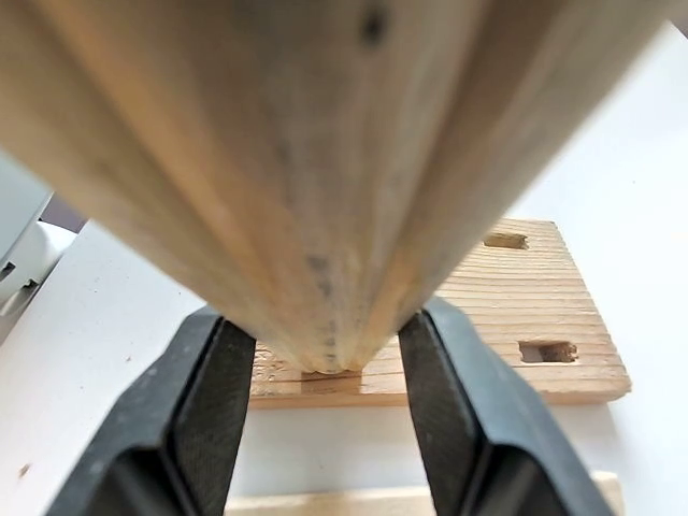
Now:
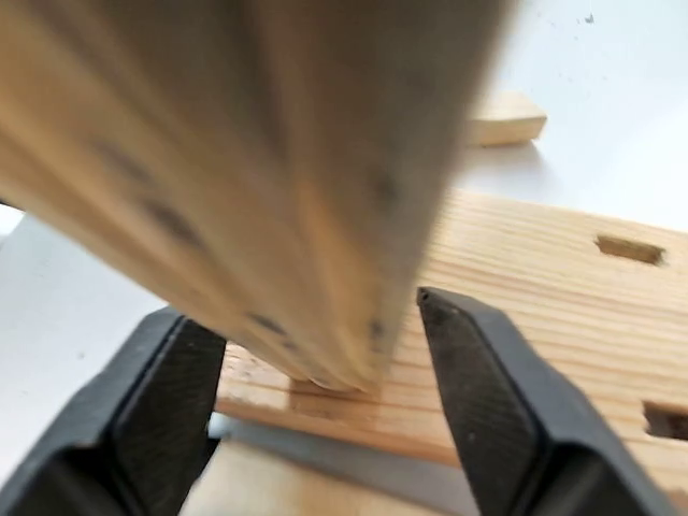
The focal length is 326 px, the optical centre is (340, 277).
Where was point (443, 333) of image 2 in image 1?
on the gripper
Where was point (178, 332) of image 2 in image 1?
on the gripper
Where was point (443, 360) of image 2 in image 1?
on the gripper
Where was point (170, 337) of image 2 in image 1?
on the gripper
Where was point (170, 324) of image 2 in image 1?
on the gripper
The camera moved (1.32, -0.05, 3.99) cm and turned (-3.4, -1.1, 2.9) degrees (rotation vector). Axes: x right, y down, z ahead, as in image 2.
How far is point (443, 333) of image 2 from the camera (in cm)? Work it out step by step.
Same point in image 1: it moves with the camera, so can't triangulate
Estimated depth: about 8.2 cm
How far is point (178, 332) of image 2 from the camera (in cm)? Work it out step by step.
Same point in image 1: it moves with the camera, so can't triangulate
Estimated depth: about 6.8 cm
